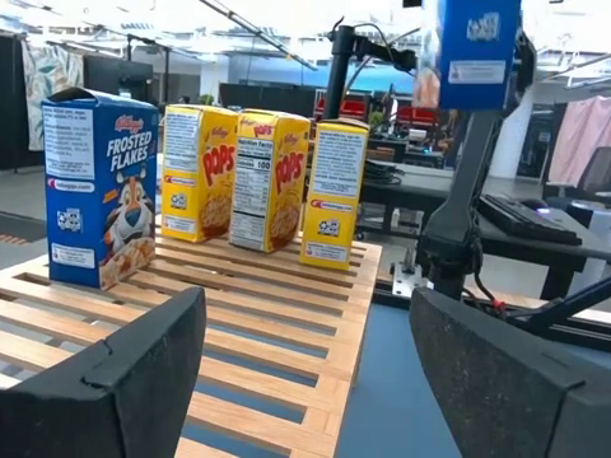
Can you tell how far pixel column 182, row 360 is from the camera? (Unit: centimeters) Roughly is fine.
8 centimeters

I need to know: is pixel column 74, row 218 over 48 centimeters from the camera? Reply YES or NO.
NO

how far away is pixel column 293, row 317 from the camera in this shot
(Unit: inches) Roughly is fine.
10 inches

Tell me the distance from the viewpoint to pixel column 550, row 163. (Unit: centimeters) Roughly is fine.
560 centimeters

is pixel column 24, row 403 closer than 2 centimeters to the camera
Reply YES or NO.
NO

